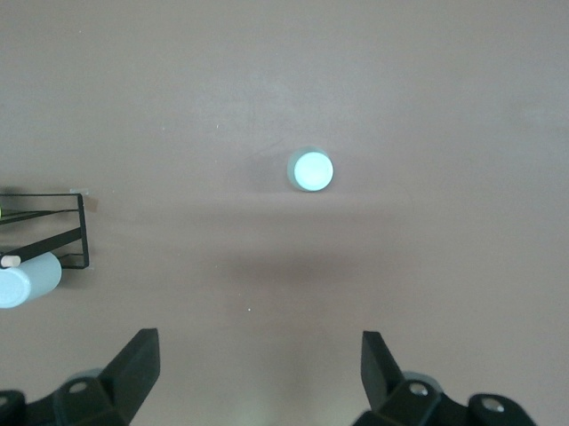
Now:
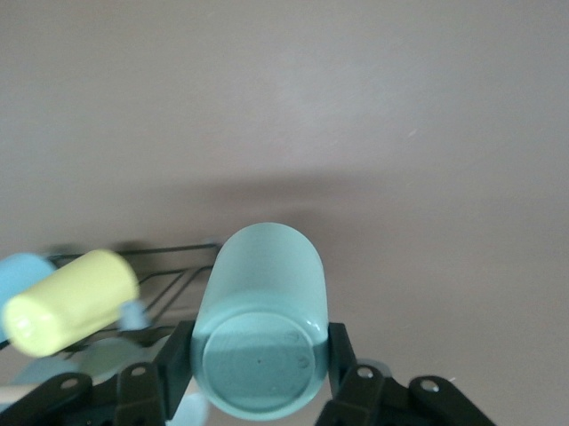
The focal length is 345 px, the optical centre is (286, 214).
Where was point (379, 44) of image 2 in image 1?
[192, 65]
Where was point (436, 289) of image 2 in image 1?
[234, 240]
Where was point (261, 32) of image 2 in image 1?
[113, 48]
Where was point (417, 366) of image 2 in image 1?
[221, 298]
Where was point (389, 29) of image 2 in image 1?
[199, 56]
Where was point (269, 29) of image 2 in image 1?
[118, 47]
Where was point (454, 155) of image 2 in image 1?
[243, 144]
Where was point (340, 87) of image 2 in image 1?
[165, 90]
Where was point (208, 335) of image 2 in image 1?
moved
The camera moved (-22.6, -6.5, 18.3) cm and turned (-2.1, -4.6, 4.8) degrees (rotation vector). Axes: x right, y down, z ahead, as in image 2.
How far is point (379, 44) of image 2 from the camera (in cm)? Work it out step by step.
Same point in image 1: (192, 65)
Lens distortion: small
With the camera's turn undone = (192, 65) rotated by (2.1, 4.6, -4.8) degrees = (207, 60)
Disparity in x = 207 - 379 = -172 px
Pixels from centre = 207 - 286 = -79 px
Depth = (focal length × move right - pixels from centre × move ahead) / disparity = (345 × (-22.6) - (-79) × 18.3) / (-172) = (-7797 - (-1445.7)) / (-172) = -6351.3 / (-172) = 36.9 cm
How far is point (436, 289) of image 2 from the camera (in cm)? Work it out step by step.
Same point in image 1: (234, 240)
Lens distortion: small
With the camera's turn undone = (234, 240) rotated by (2.1, 4.6, -4.8) degrees = (264, 230)
Disparity in x = 264 - 436 = -172 px
Pixels from centre = 264 - 286 = -22 px
Depth = (focal length × move right - pixels from centre × move ahead) / disparity = (345 × (-22.6) - (-22) × 18.3) / (-172) = (-7797 - (-402.6)) / (-172) = -7394.4 / (-172) = 43.0 cm
